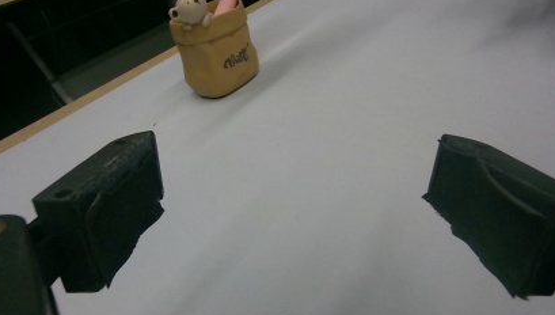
is the spot at pixel column 223, row 175 nearer to camera compared to the spot at pixel column 88, row 64
(yes/no) Answer: Yes.
What's the depth to the pot seen at column 217, row 52? Answer: 28.6cm.
the spot at pixel column 158, row 300 further from lens than the spot at pixel column 25, row 44
(yes/no) Answer: No.
How far from the camera would you say the spot at pixel column 476, row 245 is? Answer: 7.4cm.
Check whether the distance from the camera to the spot at pixel column 111, row 201 is below 3cm. (yes/no) Answer: No.
What distance separates the spot at pixel column 53, row 102 from the camera? Answer: 137.8cm.
